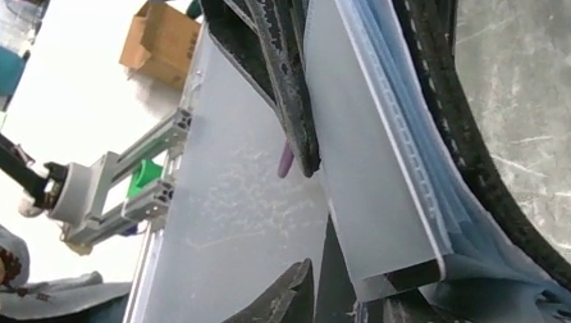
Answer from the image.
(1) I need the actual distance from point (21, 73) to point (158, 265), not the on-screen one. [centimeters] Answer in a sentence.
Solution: My estimate is 223.6cm.
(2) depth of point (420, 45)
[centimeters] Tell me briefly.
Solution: About 8.3cm from the camera.
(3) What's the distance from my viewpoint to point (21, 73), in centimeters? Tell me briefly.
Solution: About 270.0cm.
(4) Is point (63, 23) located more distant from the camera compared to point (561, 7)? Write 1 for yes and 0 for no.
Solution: 1
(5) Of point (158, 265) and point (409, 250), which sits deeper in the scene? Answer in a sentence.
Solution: Point (158, 265) sits farther back.
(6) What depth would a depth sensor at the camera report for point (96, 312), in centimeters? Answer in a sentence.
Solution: It's about 106.6cm away.
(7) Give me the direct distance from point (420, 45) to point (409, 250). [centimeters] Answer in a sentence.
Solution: I get 3.7cm.
